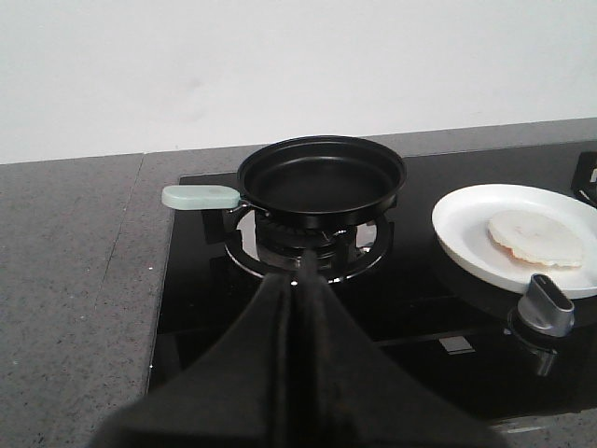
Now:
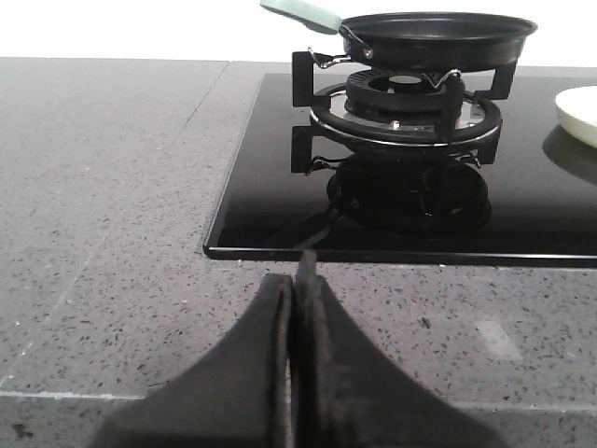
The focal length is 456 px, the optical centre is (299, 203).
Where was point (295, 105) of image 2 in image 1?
[209, 242]
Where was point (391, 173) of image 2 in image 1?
hidden
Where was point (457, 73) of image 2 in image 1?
[343, 232]
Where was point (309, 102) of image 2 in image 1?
[222, 238]
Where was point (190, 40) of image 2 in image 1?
[101, 139]
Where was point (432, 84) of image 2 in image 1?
[325, 237]
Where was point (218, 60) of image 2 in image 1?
[132, 153]
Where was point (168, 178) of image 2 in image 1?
[94, 365]
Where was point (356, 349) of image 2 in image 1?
on the gripper
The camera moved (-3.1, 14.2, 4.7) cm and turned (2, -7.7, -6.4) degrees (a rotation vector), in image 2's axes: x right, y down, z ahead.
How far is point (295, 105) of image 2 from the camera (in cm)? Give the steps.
Match in image 1: (209, 242)
Lens distortion: small
Corrected for the turn = (209, 242) rotated by (-2, 7.7, 6.4) degrees = (266, 250)
Disparity in y = 250 - 105 = 145 px
Pixels from centre = 250 - 203 = 47 px
Depth = (focal length × move down - pixels from centre × move ahead) / disparity = (456 × 14.2 - 47 × 4.7) / 145 = (6475.2 - 220.9) / 145 = 6254.3 / 145 = 43.1 cm
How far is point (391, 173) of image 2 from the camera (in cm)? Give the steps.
Match in image 1: hidden, so can't triangulate
Estimated depth ≈ 33.3 cm
